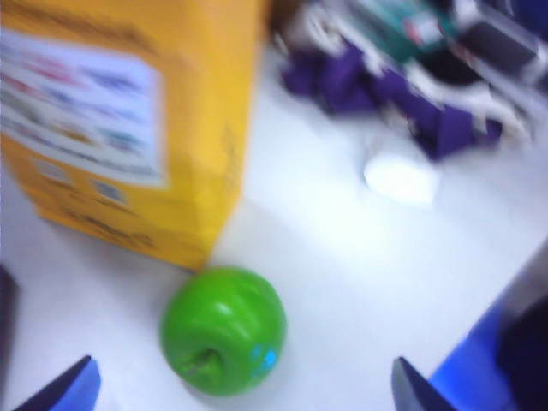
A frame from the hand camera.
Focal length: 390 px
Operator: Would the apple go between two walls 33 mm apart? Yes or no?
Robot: no
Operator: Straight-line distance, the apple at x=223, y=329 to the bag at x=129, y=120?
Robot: roughly 126 mm
